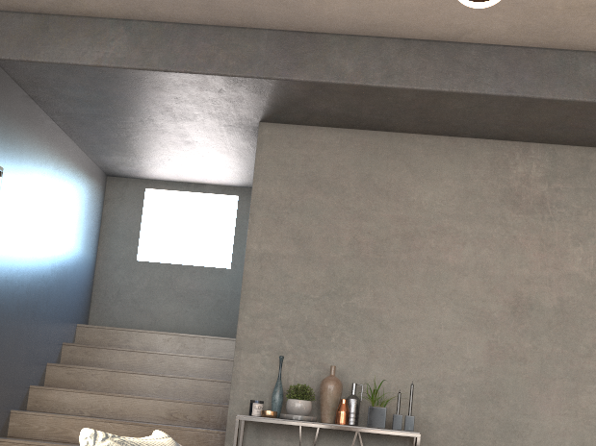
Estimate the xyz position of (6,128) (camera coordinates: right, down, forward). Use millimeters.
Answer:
(-1807, -580, 5378)

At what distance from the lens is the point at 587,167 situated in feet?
18.2

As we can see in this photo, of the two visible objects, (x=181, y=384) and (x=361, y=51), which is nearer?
(x=361, y=51)

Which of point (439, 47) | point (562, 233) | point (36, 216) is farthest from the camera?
point (36, 216)

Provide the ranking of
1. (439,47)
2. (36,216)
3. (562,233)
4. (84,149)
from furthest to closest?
(84,149), (36,216), (562,233), (439,47)

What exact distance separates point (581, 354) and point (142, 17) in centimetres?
335

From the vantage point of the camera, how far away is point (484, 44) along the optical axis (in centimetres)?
499

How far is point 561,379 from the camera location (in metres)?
5.24

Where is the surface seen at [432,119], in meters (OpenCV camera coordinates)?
(0.84, -0.64, 5.39)

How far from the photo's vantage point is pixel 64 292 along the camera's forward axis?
658 cm

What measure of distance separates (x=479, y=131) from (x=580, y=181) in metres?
0.73

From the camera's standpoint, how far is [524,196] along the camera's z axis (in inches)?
218

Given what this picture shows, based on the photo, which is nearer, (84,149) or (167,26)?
(167,26)

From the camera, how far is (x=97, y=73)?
5210mm

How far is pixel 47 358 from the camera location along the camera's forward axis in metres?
6.28

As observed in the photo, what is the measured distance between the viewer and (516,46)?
497 cm

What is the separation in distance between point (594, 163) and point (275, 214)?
6.84 feet

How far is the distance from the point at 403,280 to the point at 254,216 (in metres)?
1.06

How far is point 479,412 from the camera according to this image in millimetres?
5220

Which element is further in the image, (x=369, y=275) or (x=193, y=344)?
(x=193, y=344)

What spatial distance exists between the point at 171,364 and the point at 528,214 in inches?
114

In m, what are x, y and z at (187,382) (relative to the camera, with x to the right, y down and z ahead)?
(-0.82, 1.17, 6.18)

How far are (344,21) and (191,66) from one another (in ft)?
3.02
